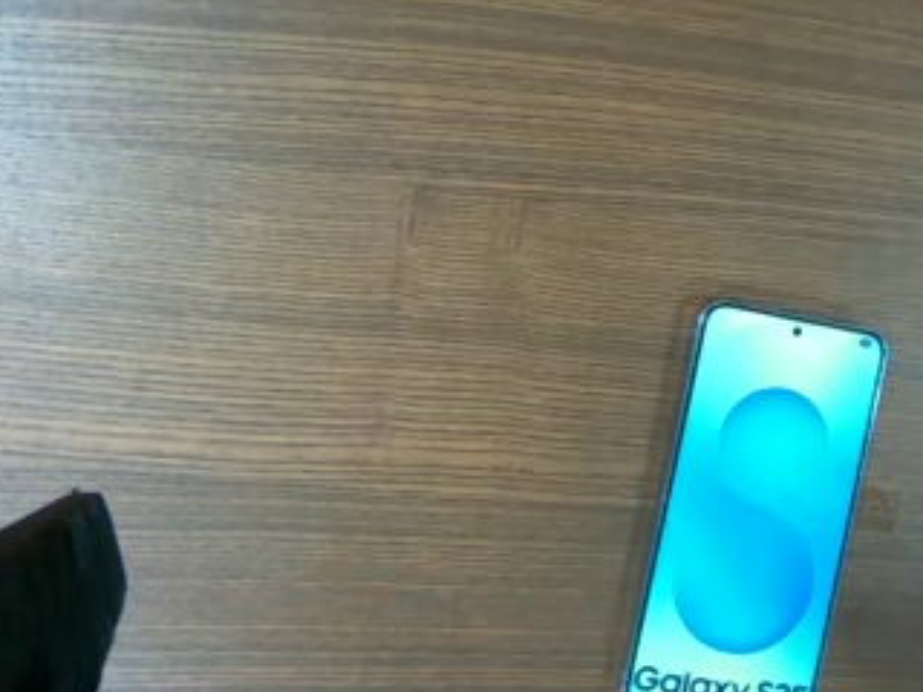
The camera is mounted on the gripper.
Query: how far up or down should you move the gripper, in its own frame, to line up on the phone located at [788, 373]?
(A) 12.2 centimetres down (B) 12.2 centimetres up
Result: A
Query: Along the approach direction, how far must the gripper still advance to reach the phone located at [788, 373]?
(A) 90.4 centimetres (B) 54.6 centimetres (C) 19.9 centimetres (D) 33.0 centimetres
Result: C
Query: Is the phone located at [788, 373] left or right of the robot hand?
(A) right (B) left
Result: A
